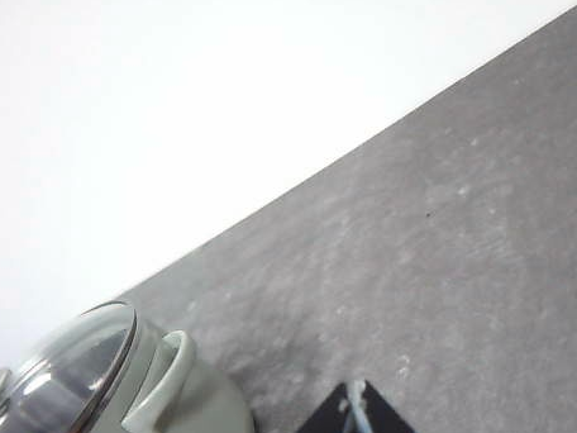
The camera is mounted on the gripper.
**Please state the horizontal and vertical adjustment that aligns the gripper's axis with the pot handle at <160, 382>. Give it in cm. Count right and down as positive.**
(-11.0, 9.6)

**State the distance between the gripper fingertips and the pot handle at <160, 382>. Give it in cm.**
22.3

